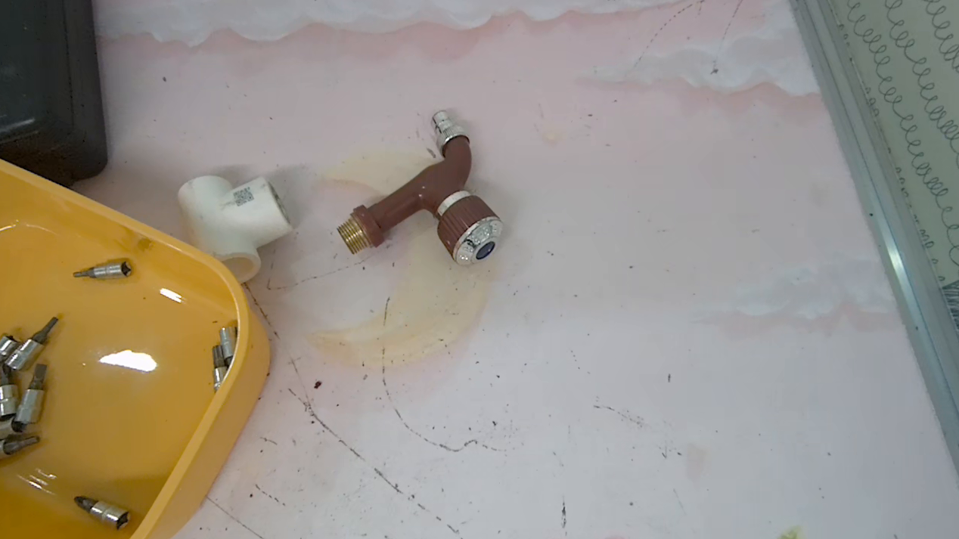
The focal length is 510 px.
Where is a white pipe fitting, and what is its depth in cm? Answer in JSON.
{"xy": [234, 217], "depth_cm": 31.4}
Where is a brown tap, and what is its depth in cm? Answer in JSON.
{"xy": [471, 230], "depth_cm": 31.3}
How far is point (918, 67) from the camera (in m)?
0.404
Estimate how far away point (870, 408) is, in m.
0.324
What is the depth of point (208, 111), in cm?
37.9
